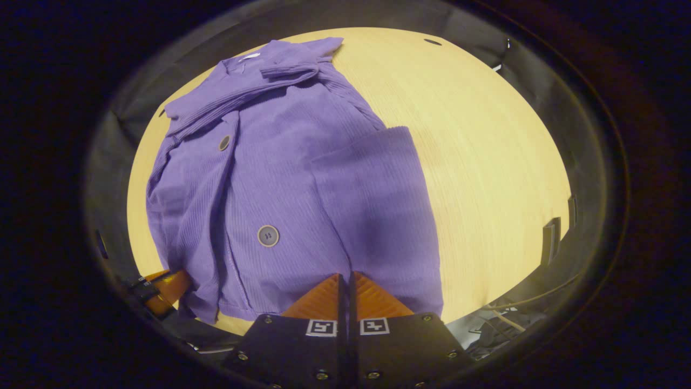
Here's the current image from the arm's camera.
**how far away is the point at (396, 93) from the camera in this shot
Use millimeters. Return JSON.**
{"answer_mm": 171}

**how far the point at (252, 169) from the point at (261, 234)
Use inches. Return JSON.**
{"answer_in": 2.7}

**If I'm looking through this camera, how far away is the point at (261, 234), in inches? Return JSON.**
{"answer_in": 5.2}

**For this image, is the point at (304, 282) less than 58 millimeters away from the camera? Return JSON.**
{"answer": false}

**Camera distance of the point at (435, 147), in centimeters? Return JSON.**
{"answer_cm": 15.1}

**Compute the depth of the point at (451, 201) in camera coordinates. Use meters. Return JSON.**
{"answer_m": 0.138}

